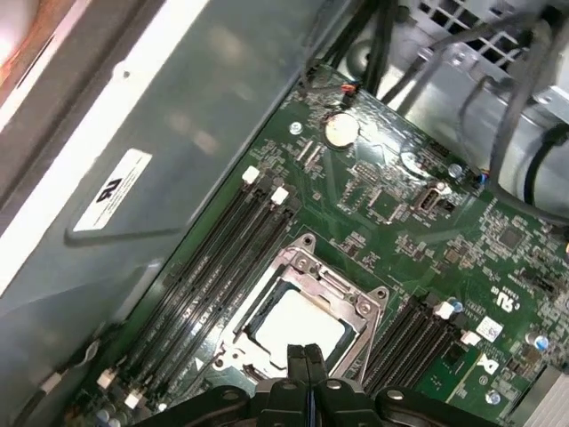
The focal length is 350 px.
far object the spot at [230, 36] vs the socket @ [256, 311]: socket @ [256, 311]
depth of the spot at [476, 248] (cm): 21.4
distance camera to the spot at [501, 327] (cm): 21.3
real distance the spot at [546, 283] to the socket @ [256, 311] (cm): 17.1
